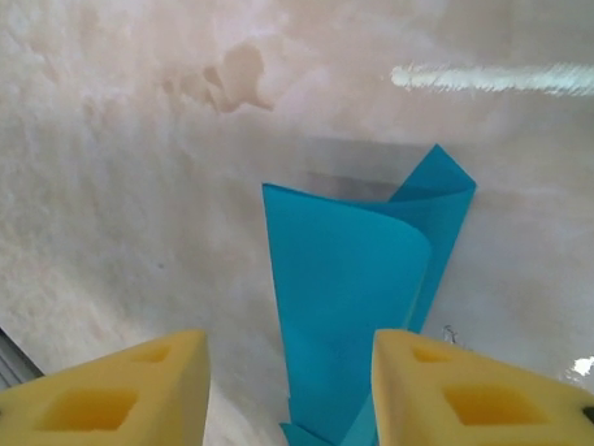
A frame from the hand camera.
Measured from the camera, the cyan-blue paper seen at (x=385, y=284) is 16.3 centimeters away.
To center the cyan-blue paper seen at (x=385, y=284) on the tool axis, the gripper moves 3.0 centimeters right and 3.4 centimeters down.
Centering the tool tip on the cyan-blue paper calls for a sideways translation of 3.0 centimeters right.
